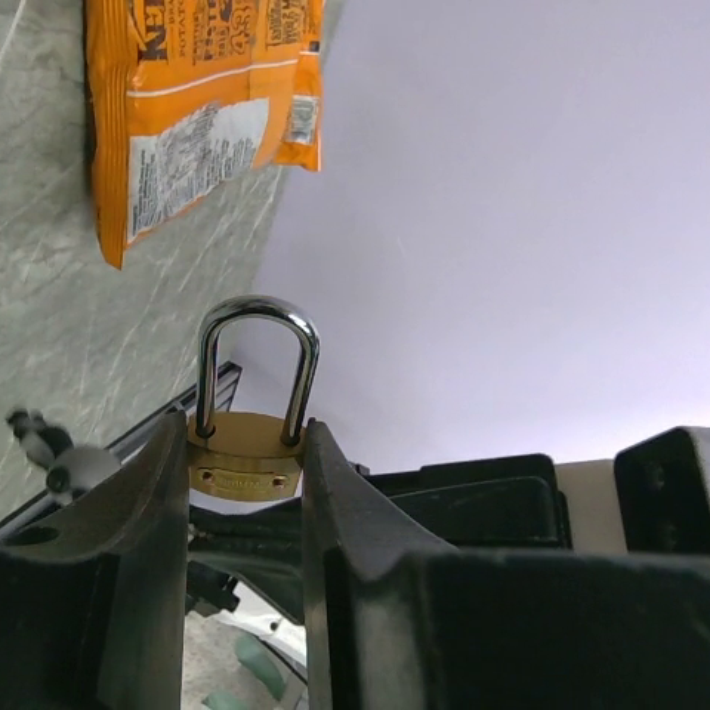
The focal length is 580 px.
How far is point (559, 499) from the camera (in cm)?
19.9
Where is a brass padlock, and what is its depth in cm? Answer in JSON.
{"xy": [244, 457], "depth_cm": 13.2}
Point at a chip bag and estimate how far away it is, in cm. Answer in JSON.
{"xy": [206, 88], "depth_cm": 33.9}
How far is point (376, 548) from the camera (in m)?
0.070
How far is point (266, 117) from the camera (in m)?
0.419
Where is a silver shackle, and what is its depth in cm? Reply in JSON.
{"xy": [244, 306], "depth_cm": 10.6}
